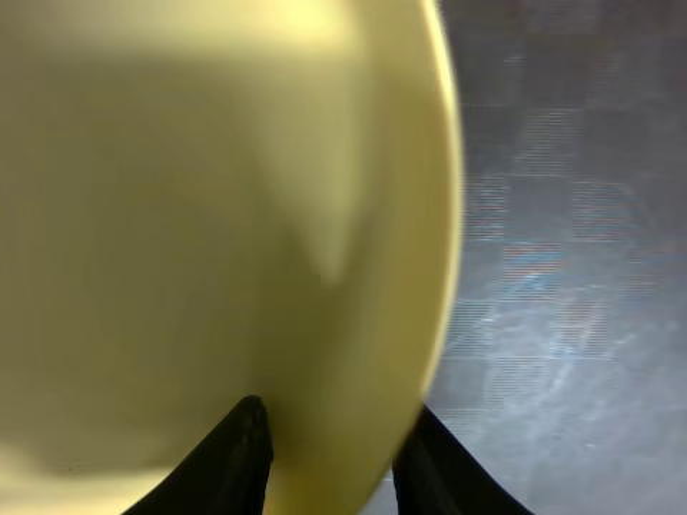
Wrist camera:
> The point at (382, 168) closer than 2 in to the lens? Return a boolean.
false
> Guess how far the point at (222, 130) is from the lens. I need it in inches. No need to be exact. Digits only.
3
> I'm wondering how far the point at (382, 168) is from the point at (228, 345). I need it in inches. No need to be exact. Digits only.
2
> Any idea how far the point at (309, 331) is from the point at (518, 166) in inches? No need to be exact. Digits only.
2
> Work out how far the point at (72, 115) is from the camera's viewpoint. I need it in inches. No need to be exact. Digits only.
3
> Camera distance of the point at (309, 331) in inches? No need to be exact. Digits only.
4
> Depth estimate for the point at (228, 345), please. I need it in inches. No need to be exact. Digits only.
4
